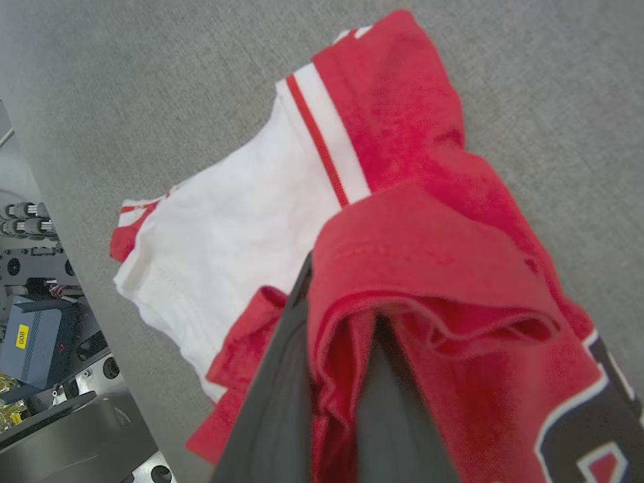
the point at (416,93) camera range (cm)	13
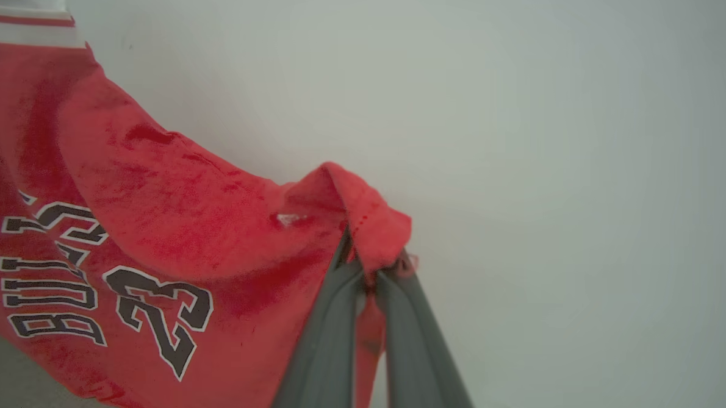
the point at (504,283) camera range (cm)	27
